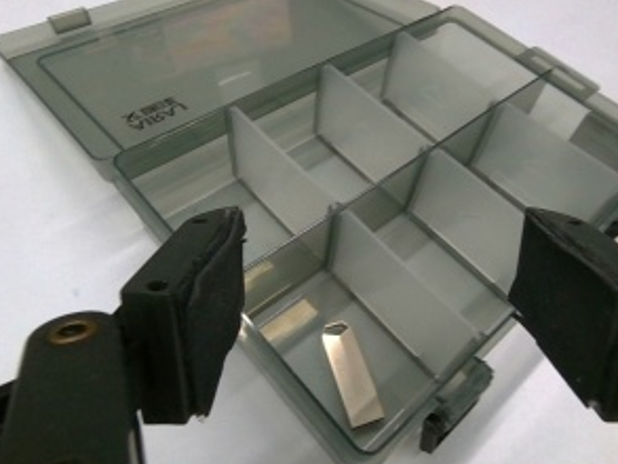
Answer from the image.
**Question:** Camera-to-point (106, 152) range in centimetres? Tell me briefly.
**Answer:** 19.1 centimeters or so.

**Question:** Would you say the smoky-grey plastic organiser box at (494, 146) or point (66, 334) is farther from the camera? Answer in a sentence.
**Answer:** The smoky-grey plastic organiser box at (494, 146) is deeper.

